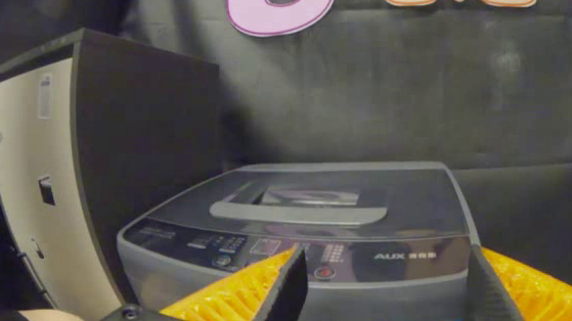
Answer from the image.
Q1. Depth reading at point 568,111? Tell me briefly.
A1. Close to 354 millimetres.

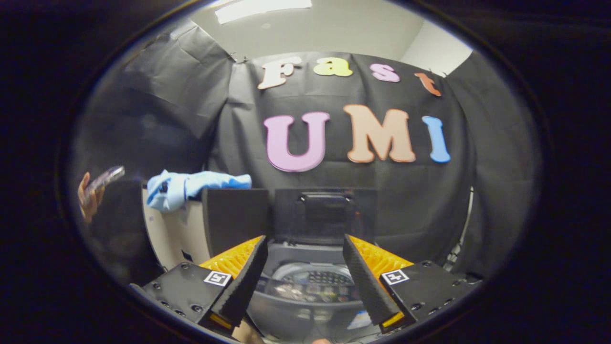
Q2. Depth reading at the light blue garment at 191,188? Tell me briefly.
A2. Close to 233 millimetres.

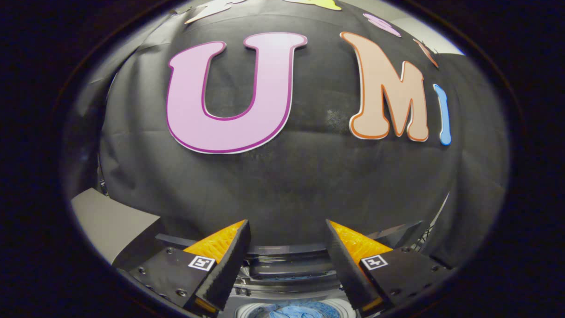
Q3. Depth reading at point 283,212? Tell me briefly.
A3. Close to 258 millimetres.

